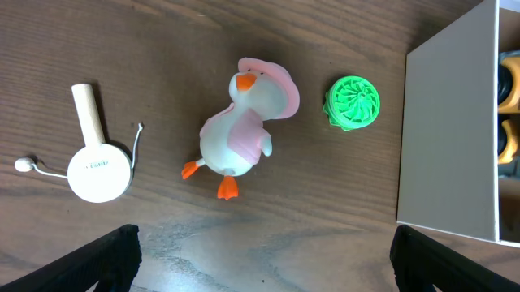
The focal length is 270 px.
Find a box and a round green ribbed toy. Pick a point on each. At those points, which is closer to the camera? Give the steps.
Box: at (453, 201), depth: about 20.4 cm
Round green ribbed toy: at (351, 108), depth: about 25.2 cm
Compare the depths: 20.4 < 25.2
Answer: box
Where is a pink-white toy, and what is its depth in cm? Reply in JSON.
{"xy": [236, 139], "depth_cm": 20.6}
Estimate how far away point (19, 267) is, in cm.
21.3
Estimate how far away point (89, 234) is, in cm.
22.4
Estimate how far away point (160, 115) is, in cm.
24.7
